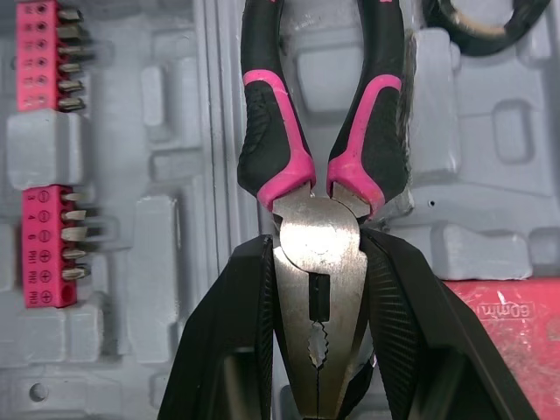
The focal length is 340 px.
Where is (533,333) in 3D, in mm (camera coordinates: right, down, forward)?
(80, 39, 109)

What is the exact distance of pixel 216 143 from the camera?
0.427 ft

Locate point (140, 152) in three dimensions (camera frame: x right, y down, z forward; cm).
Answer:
(-5.6, -2.4, 13.9)

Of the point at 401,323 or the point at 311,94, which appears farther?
the point at 311,94

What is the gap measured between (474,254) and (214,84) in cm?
11.2

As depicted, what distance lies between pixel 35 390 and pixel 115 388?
34mm

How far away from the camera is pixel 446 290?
68 mm

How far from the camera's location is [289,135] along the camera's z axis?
0.10 meters

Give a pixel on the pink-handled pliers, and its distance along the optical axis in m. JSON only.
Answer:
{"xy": [273, 131], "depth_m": 0.097}

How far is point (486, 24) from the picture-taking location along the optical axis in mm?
126

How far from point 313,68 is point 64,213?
11.3cm

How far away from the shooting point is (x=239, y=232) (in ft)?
0.41

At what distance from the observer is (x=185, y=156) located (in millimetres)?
135

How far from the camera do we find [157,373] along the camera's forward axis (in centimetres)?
13.0

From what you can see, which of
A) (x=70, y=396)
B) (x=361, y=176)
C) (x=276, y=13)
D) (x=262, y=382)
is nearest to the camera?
(x=262, y=382)

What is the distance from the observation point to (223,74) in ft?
0.43

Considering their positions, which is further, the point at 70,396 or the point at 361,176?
the point at 70,396

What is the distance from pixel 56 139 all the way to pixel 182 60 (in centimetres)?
5.8
